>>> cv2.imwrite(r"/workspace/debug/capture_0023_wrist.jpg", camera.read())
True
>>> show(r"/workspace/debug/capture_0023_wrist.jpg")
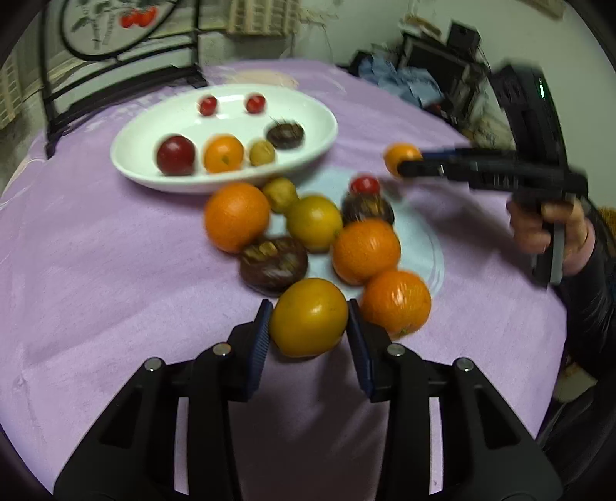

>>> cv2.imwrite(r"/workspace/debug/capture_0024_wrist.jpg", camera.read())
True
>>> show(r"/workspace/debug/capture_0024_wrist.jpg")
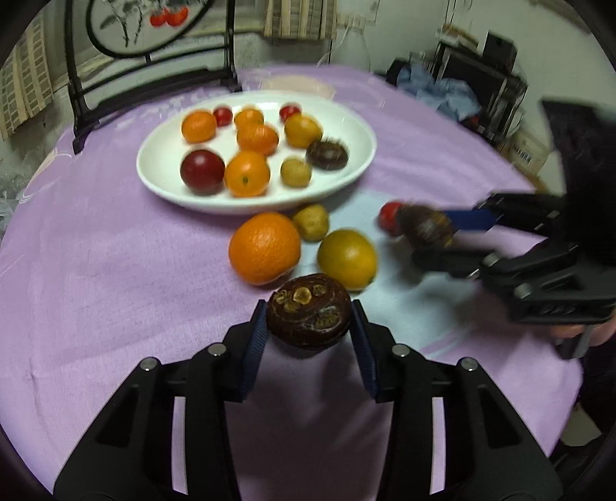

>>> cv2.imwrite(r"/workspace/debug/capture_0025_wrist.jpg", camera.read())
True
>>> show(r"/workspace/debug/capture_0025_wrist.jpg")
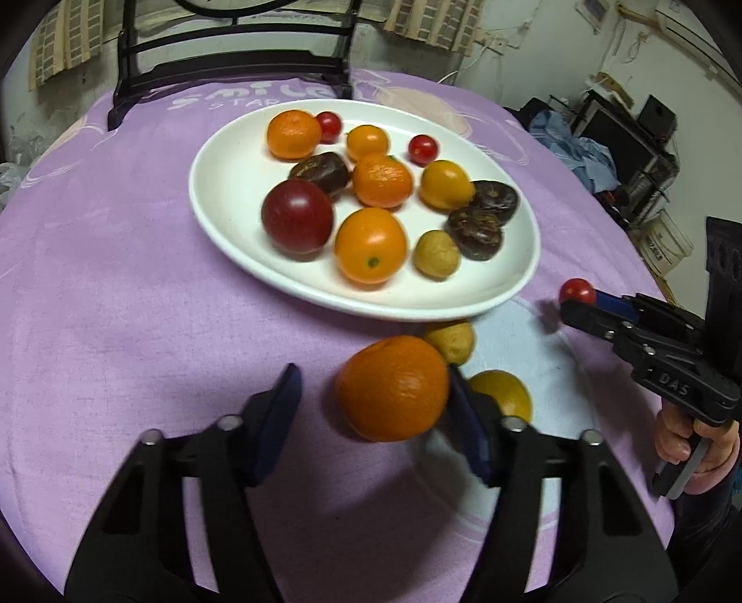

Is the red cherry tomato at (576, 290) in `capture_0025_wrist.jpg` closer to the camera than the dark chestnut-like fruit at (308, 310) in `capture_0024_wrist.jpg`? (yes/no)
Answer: no
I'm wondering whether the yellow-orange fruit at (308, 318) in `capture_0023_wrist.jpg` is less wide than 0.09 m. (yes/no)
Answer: yes
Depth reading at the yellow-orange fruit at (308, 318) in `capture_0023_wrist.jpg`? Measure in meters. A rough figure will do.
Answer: 0.10
